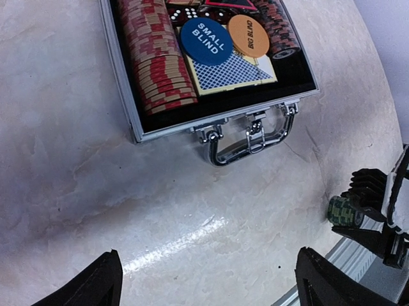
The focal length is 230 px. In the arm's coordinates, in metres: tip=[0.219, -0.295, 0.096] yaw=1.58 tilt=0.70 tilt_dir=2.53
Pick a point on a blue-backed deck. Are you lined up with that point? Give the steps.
Blue-backed deck: at (230, 72)
Going straight down, the gripper lands at: (159, 226)
Offset right in the picture ≈ 0.055 m
Offset up in the picture ≈ 0.128 m
Picture right, in the arm's axes = (cos(yaw), sin(yaw)) = (cos(1.58), sin(1.58)) = (-0.009, 1.000)
Picture up, in the arm's axes = (-sin(yaw), cos(yaw)) = (-1.000, -0.009)
Move = offset right · picture right + offset up · picture up = 0.055 · (-0.009, 1.000) + 0.128 · (-1.000, -0.009) = (-0.128, 0.054) m
New position = tip + move = (0.219, -0.295) + (-0.128, 0.054) = (0.091, -0.241) m
Distance to move = √((-0.128)² + 0.054²) = 0.139 m
Lined up (within 0.02 m)? 0.139 ≥ 0.02, so no
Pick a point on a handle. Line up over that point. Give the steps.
Handle: at (252, 136)
Going straight down, the gripper lands at: (159, 226)
Offset right in the picture ≈ 0.082 m
Offset up in the picture ≈ 0.075 m
Picture right, in the arm's axes = (cos(yaw), sin(yaw)) = (cos(1.58), sin(1.58)) = (-0.009, 1.000)
Picture up, in the arm's axes = (-sin(yaw), cos(yaw)) = (-1.000, -0.009)
Move = offset right · picture right + offset up · picture up = 0.082 · (-0.009, 1.000) + 0.075 · (-1.000, -0.009) = (-0.076, 0.081) m
New position = tip + move = (0.219, -0.295) + (-0.076, 0.081) = (0.143, -0.214) m
Distance to move = √((-0.076)² + 0.081²) = 0.111 m
Already lined up (within 0.02 m)? 0.111 ≥ 0.02, so no
